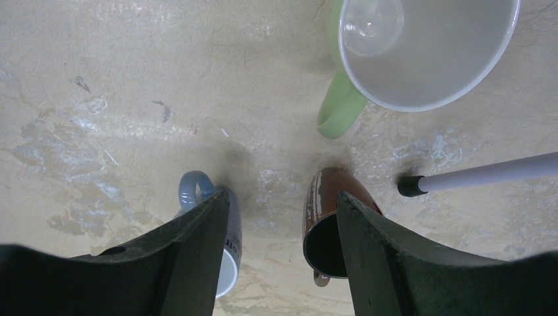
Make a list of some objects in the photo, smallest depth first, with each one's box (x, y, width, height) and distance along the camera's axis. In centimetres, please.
1. white rod: [418, 152, 140, 40], 16.8 cm
2. green mug: [317, 0, 203, 139], 21.4 cm
3. brown mug: [303, 167, 79, 119], 23.7 cm

